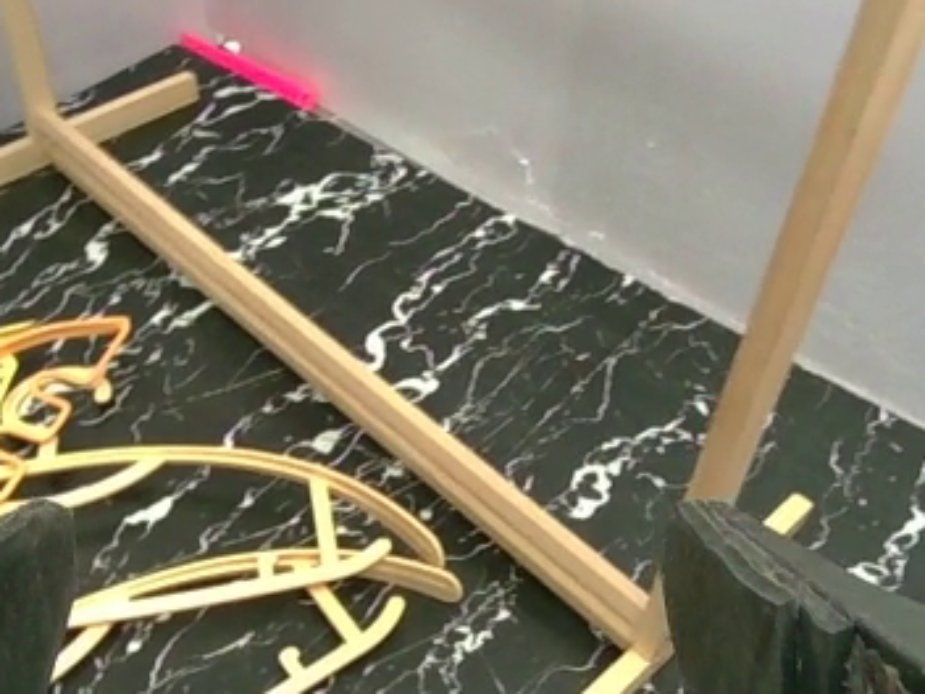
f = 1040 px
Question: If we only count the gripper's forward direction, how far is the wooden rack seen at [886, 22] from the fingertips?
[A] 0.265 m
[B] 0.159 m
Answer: B

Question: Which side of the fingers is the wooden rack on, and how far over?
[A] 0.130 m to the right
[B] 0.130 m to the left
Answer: A

